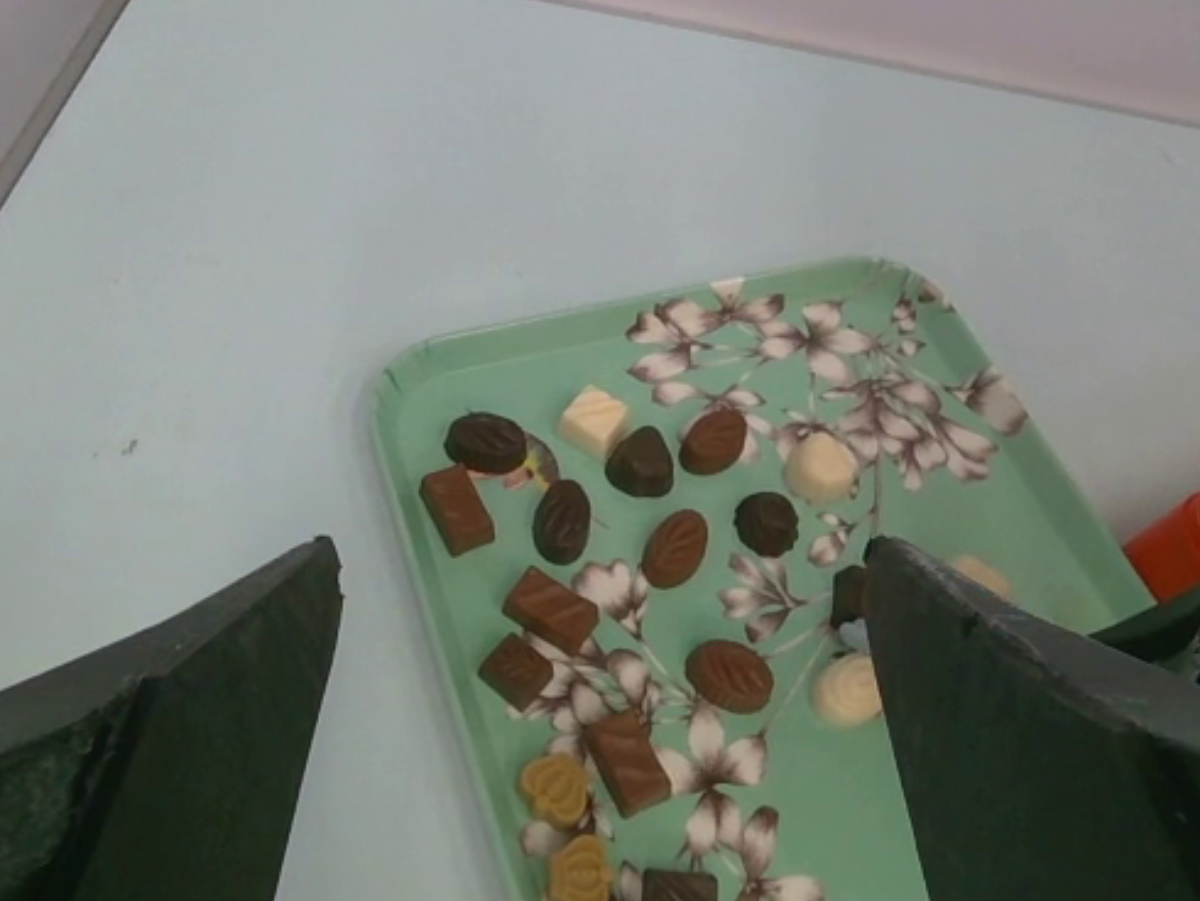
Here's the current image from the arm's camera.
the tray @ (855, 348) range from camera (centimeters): 49.4
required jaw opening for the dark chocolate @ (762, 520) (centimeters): 2.7
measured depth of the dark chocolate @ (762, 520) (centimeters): 41.4
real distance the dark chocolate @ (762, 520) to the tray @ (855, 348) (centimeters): 13.0
